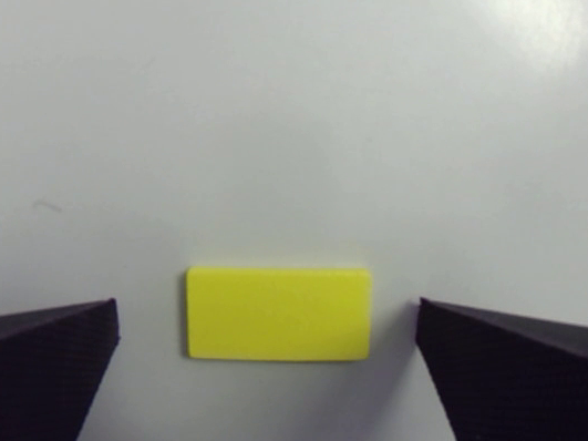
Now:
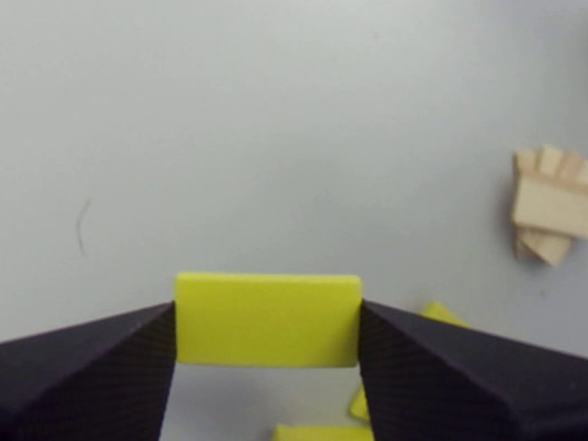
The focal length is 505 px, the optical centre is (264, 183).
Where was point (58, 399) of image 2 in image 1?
on the gripper
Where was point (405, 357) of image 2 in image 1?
on the gripper
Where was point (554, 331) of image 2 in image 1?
out of view
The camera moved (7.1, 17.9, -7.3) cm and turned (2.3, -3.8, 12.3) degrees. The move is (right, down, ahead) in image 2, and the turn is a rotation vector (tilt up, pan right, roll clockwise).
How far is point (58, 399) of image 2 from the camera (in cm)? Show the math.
In image 1: it moves with the camera, so can't triangulate
Depth ≈ 6.1 cm
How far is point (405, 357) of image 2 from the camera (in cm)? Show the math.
In image 1: it moves with the camera, so can't triangulate
Depth ≈ 9.7 cm
